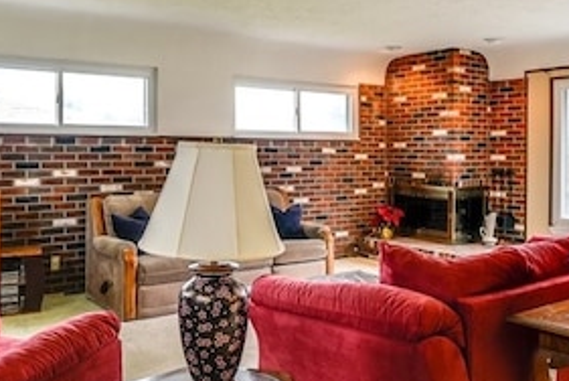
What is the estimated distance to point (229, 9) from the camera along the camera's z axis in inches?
184

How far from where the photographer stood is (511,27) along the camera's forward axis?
205 inches

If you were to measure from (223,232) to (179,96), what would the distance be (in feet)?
13.6

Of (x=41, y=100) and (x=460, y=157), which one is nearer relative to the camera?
(x=41, y=100)

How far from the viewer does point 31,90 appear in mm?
4961

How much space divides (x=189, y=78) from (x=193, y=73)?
0.19 feet

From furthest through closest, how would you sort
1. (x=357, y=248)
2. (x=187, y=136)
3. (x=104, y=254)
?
(x=357, y=248)
(x=187, y=136)
(x=104, y=254)

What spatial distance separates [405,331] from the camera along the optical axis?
5.75ft

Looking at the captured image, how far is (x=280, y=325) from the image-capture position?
2.25 m

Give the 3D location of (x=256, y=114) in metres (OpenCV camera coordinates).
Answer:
(-0.29, -0.80, 6.22)

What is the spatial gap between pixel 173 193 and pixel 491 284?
3.54ft

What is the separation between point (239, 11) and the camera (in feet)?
15.6

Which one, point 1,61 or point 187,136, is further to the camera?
point 187,136

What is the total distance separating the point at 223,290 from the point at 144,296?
282 cm

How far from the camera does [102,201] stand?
4977 millimetres

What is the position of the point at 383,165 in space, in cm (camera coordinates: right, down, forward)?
(120, -32, 715)

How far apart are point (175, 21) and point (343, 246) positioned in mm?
3160

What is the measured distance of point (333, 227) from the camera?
6813mm

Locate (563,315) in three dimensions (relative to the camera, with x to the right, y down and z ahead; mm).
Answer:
(910, 402, 1945)

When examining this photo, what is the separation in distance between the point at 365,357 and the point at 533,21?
13.5 ft

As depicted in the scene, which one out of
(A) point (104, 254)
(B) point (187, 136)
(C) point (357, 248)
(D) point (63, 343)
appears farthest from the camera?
(C) point (357, 248)

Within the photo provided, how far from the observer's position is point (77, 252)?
5.15 m

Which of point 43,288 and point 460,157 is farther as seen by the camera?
point 460,157
